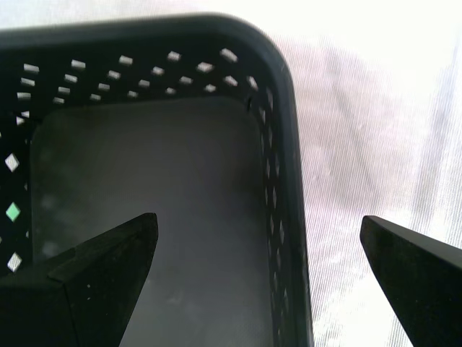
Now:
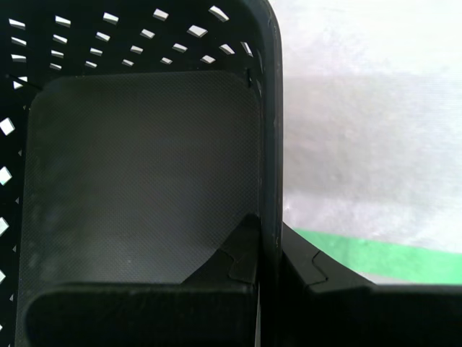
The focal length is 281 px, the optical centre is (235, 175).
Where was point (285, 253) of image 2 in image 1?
on the gripper
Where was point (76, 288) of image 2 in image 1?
on the gripper
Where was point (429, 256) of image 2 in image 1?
out of view
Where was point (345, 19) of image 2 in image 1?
out of view
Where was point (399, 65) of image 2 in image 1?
out of view
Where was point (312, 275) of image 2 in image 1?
on the gripper
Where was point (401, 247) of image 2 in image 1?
out of view
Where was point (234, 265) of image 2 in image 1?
on the gripper
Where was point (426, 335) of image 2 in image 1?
on the gripper
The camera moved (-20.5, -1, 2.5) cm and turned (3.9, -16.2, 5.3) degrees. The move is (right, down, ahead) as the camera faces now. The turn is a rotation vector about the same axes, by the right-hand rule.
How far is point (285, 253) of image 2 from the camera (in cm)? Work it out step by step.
Same point in image 1: it moves with the camera, so can't triangulate
Estimated depth ≈ 7.3 cm
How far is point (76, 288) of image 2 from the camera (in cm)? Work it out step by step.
Same point in image 1: it moves with the camera, so can't triangulate
Estimated depth ≈ 3.4 cm
